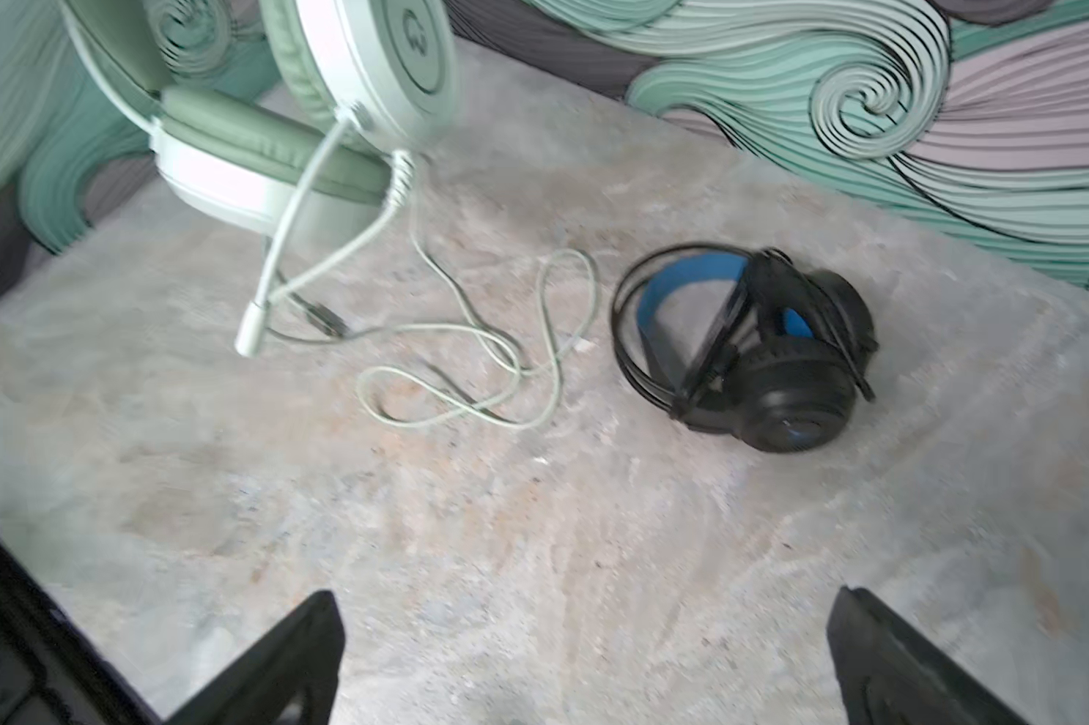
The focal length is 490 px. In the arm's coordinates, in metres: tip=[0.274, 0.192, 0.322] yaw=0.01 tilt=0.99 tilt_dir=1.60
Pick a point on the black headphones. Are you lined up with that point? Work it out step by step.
Black headphones: pixel (773, 394)
Where the gripper would land if lowered straight down: (589, 634)
Gap right in the image ≈ 0.137 m
Gap up in the image ≈ 0.144 m
Image right, in the arm's axes = (cos(yaw), sin(yaw)) = (cos(0.01), sin(0.01)) = (1.000, 0.010)
Image up, in the arm's axes = (-sin(yaw), cos(yaw)) = (-0.010, 1.000)
Move = gap right × image right + gap up × image up = 0.137 × (1.000, 0.010) + 0.144 × (-0.010, 1.000) = (0.136, 0.145) m
New position = tip + move = (0.274, 0.192) + (0.136, 0.145) = (0.410, 0.337) m
Distance to move = √(0.136² + 0.145²) = 0.199 m
Lined up (within 0.02 m)? 0.199 ≥ 0.02, so no
